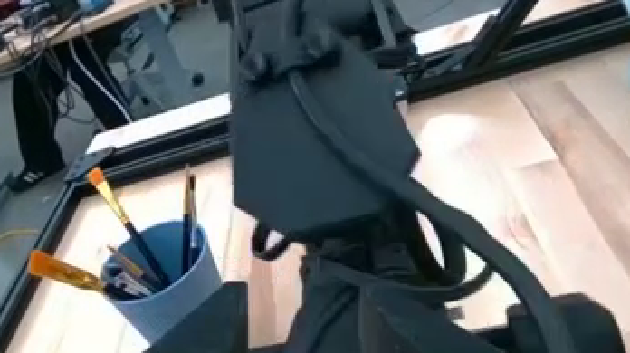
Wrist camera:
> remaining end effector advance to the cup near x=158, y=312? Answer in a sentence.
The approach-axis offset between the TCP and the cup near x=158, y=312 is 23.9 cm.
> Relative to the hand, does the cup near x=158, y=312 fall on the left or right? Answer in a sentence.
The cup near x=158, y=312 is positioned to the gripper's left.
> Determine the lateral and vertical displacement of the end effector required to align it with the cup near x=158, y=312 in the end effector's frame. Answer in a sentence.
The sideways and vertical offset from the gripper's axis to the cup near x=158, y=312 is 7.2 cm left and 13.6 cm down.
